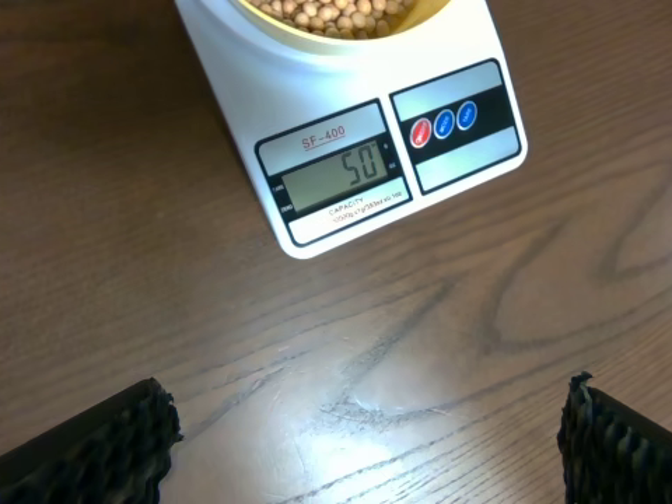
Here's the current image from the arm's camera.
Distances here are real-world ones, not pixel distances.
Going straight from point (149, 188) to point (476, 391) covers 21.3 centimeters.
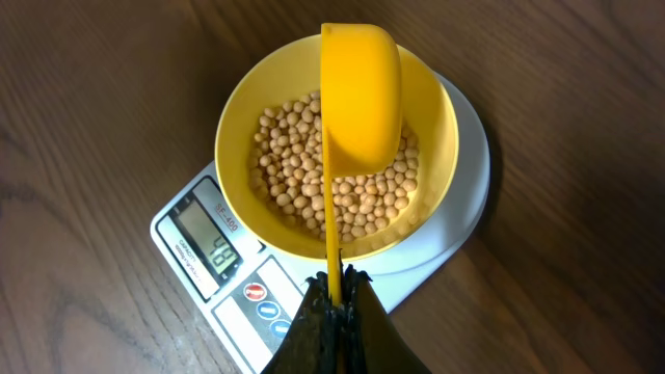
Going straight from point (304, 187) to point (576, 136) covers 19.3 centimeters.
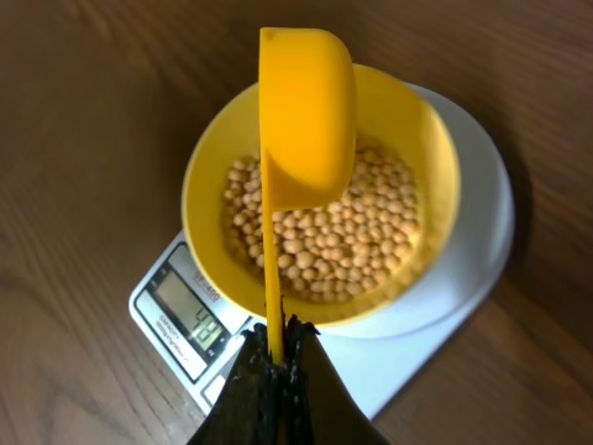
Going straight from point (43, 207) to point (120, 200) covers 7.5 centimeters.
